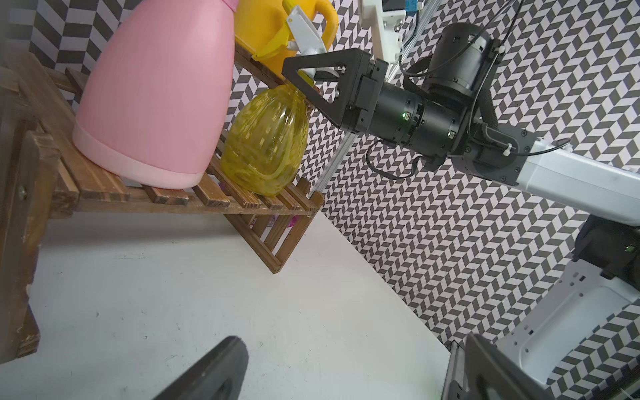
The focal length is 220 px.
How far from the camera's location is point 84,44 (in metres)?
0.348

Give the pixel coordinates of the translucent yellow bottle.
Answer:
(266, 138)

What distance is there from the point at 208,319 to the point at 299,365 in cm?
13.2

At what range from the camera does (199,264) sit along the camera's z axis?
330 millimetres

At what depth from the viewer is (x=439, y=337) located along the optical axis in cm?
68.7

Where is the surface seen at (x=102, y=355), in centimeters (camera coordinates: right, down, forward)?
(-20.7, 11.8, 19.6)

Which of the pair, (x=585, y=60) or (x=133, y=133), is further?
(x=585, y=60)

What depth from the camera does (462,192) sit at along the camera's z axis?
27.09 inches

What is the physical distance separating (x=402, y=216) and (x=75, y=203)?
74.7 cm

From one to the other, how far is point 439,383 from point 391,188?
52.7cm

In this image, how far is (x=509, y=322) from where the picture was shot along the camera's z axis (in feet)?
1.986

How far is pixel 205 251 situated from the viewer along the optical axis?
1.170 feet

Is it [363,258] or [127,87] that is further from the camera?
[363,258]

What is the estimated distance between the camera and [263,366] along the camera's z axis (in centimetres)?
27.0

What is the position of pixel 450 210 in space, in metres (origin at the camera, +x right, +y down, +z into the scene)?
(0.361, -0.006, 0.700)

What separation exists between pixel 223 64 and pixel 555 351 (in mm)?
516

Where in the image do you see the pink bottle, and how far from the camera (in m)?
(155, 86), 0.149 m

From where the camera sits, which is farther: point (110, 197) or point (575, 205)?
point (575, 205)

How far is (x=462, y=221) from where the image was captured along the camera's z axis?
0.683 metres
